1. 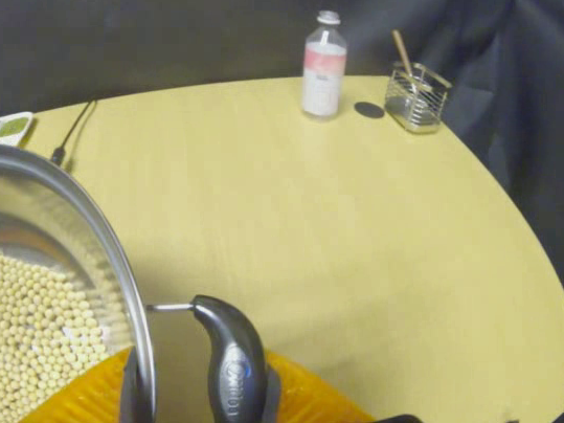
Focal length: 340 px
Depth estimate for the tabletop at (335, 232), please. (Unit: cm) 37.9 centimeters
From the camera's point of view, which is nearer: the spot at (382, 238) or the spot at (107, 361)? the spot at (107, 361)
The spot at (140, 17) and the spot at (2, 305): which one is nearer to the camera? the spot at (2, 305)
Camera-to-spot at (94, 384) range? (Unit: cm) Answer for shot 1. 8.9 centimeters
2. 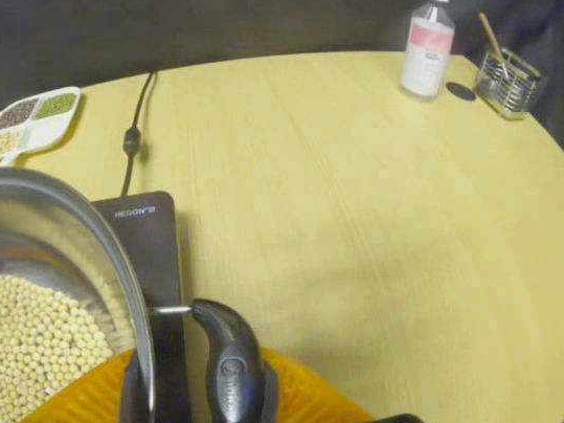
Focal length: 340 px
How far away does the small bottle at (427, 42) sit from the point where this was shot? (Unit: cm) 36.7 centimeters
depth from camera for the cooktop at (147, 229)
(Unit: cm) 22.3 centimeters
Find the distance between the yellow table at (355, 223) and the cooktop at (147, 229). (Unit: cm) 18.8 centimeters
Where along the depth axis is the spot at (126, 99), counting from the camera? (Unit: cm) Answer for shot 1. 54.1 centimeters
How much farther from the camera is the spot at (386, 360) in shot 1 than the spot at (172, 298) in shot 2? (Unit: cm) 9.0 centimeters
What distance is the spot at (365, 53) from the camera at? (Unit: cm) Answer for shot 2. 53.8 centimeters
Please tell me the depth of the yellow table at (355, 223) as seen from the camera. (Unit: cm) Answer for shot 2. 31.4 centimeters
